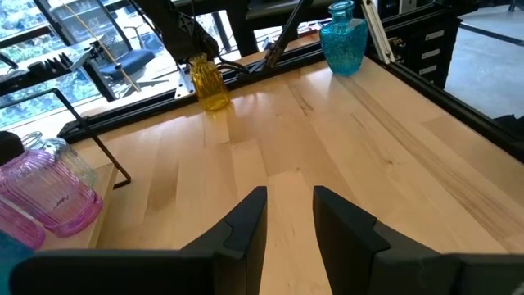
If the items were numbered upward starting from the bottom of the picture, which of the blue vase seen at (345, 33) or the pink vase seen at (41, 185) gets the larger number? Answer in JSON. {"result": "the blue vase"}
In an image editor, if I drag the gripper horizontally until it overlaps the pink vase seen at (41, 185), which direction, left or right, do I drag? Answer in JSON. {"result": "left"}
Of the two sideways gaps around the blue vase seen at (345, 33), is the gap to the left border the smaller one? Answer in JSON. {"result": "no"}
Because of the pink vase seen at (41, 185), which side of the frame is the safe lane, left or right? Answer in JSON. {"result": "right"}
If this picture were rotated 90 degrees clockwise, which of the blue vase seen at (345, 33) or the pink vase seen at (41, 185) would be further left? Answer in JSON. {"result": "the pink vase"}
If an object at the centre and the blue vase seen at (345, 33) were listed from left to right, would the blue vase seen at (345, 33) be listed before or after the centre object? Answer in JSON. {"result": "after"}
